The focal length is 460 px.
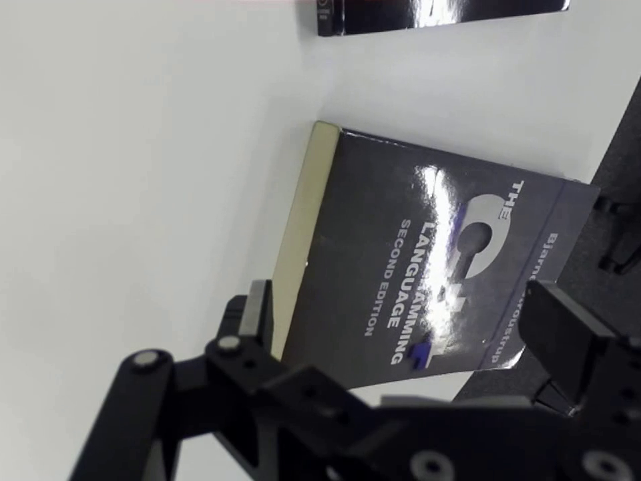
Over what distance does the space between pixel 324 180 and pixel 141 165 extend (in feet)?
0.277

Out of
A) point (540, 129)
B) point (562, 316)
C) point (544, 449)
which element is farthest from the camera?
point (540, 129)

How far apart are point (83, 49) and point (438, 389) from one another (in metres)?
0.348

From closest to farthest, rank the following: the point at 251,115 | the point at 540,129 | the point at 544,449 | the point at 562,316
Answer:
the point at 544,449 < the point at 562,316 < the point at 251,115 < the point at 540,129

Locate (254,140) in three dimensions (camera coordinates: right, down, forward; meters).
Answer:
(-0.032, -0.049, 0.221)

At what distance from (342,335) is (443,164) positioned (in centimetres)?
11.3

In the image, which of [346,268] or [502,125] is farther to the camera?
[502,125]

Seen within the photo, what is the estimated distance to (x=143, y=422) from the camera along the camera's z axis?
85mm

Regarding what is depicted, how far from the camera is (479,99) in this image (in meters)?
0.282

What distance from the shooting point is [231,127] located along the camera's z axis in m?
0.212

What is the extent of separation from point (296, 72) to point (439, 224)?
12.1cm

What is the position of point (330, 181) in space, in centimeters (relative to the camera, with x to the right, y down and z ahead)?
(0.5, -2.9, 22.3)

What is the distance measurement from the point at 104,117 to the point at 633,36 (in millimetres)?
353

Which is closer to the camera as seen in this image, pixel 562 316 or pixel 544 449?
pixel 544 449

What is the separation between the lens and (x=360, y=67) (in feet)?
0.764

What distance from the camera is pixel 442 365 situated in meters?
0.336

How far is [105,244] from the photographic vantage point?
0.206 metres

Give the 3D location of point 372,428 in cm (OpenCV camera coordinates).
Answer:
(0.9, 3.3, 8.2)

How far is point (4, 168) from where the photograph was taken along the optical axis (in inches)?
6.87

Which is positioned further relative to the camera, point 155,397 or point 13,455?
point 13,455

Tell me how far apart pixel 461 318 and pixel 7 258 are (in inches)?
10.65

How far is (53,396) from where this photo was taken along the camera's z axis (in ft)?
0.736

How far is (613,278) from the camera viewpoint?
205.6 centimetres
